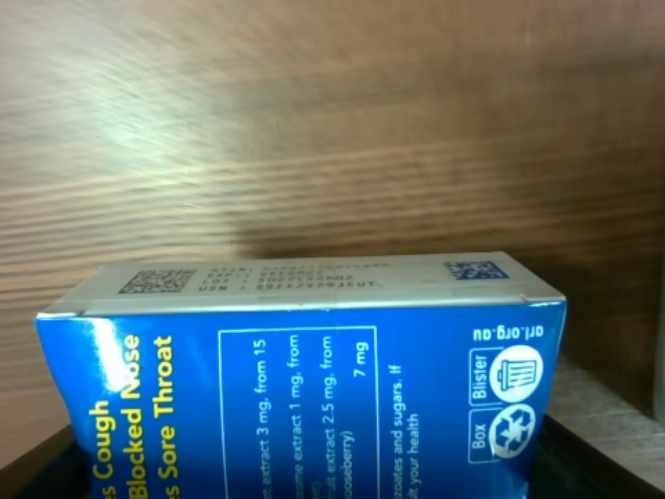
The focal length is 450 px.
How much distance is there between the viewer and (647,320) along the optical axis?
13.1 centimetres

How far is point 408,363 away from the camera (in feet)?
0.231

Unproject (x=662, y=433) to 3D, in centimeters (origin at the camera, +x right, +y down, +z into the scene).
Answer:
(10.0, 5.6, 13.8)

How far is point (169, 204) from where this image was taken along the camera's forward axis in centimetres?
13.1

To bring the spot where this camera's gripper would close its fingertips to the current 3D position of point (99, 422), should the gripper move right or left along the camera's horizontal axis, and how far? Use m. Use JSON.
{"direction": "left", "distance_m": 0.034}

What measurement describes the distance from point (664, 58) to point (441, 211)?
0.219 ft

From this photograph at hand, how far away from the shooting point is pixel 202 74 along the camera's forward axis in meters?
0.123

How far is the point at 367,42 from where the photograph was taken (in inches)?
4.67

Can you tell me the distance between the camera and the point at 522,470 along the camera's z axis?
0.074 meters

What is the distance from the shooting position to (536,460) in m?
0.073

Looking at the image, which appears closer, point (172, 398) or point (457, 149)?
point (172, 398)

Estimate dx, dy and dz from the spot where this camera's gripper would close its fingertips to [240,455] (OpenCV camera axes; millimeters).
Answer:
(-12, 0, -23)

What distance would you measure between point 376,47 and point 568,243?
7.6cm

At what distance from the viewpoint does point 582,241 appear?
12.7 cm

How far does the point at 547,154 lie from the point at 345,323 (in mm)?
86

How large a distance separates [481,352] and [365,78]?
81 millimetres

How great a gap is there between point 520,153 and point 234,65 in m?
0.081

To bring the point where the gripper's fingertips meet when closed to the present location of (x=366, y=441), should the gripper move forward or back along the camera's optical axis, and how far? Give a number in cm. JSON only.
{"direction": "back", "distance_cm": 2.3}

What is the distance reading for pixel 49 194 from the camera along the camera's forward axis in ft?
0.436

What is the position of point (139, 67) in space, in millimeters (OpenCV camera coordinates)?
(-54, -51, 123)

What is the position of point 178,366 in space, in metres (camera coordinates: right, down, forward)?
(-0.024, 0.018, 0.069)

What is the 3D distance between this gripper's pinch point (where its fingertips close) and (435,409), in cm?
3.2

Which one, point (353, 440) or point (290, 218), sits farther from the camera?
point (290, 218)

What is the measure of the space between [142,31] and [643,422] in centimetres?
18.5
